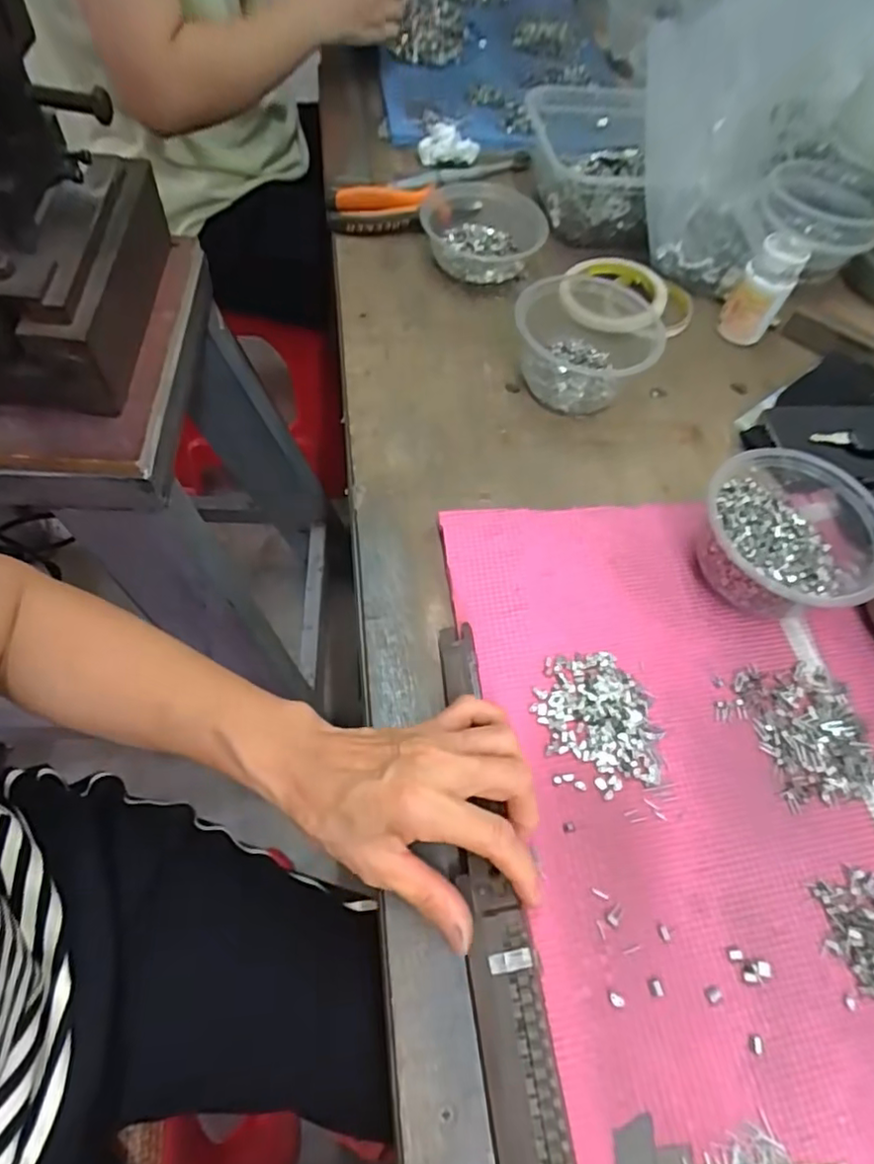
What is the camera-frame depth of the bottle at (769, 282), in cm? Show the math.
Opposite edges: (796, 236), (729, 342)
True size across the line of sight ≈ 11.0 cm
Size in pixels = √((796 − 729)² + (342 − 236)²) = 125 px
Focal length ≈ 620 px
Depth = focal length × true size ÷ size in pixels = 620 × 11.0 ÷ 125 = 54.6 cm
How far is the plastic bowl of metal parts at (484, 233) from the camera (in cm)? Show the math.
Opposite edges: (420, 225), (548, 225)
True size across the line of sight ≈ 12.0 cm
Size in pixels = 548 − 420 = 128 px
Depth = focal length × true size ÷ size in pixels = 620 × 12.0 ÷ 128 = 58.1 cm
